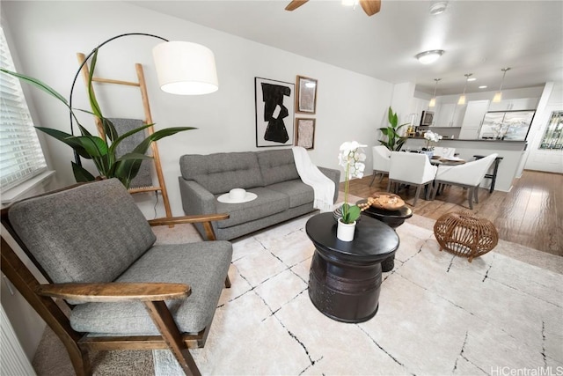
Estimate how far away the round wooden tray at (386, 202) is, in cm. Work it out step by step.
Edges: (367, 199), (405, 204)
Physical size ≈ 31.5 cm
Size in pixels = √((405 − 367)² + (204 − 199)²) = 38 px
Focal length ≈ 200 px
Depth = focal length × physical size ÷ size in pixels = 200 × 31.5 ÷ 38 = 165.8 cm
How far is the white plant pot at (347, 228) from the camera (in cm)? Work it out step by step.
Edges: (340, 218), (340, 240)
Physical size ≈ 13.1 cm
Size in pixels = 240 − 218 = 22 px
Depth = focal length × physical size ÷ size in pixels = 200 × 13.1 ÷ 22 = 119.1 cm
